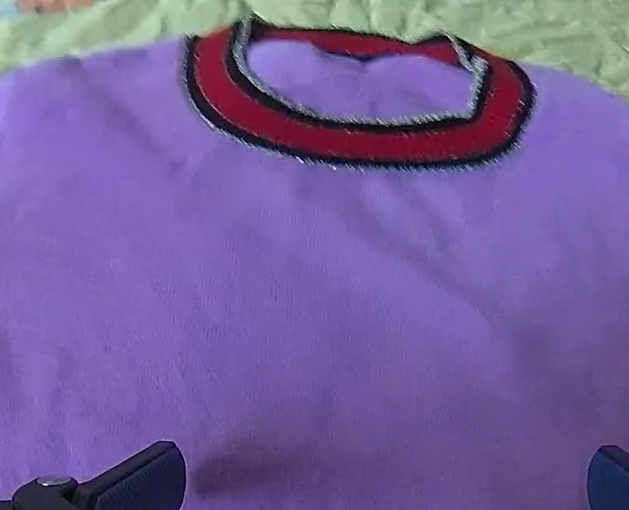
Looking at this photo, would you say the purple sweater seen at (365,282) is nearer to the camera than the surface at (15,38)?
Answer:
Yes
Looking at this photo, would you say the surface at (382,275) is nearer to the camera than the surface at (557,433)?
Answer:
No
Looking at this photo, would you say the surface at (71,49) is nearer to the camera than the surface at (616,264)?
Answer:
No
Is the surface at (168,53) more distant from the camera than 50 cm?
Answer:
No
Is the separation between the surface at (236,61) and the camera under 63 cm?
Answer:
Yes
